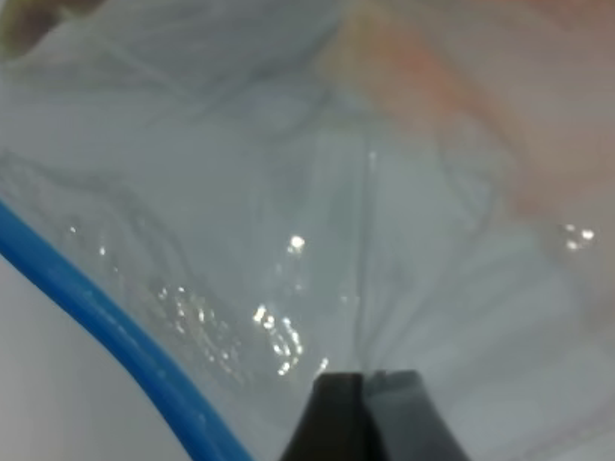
pixel (x=520, y=455) range from camera = 20.6 cm
range to pixel (x=529, y=381) = 20.3 cm
pixel (x=11, y=323)/pixel (x=559, y=457) farther from lens = pixel (x=11, y=323)
farther one between pixel (x=603, y=321) and pixel (x=45, y=407) = pixel (x=45, y=407)
distance camera to pixel (x=115, y=398) = 38.5 cm
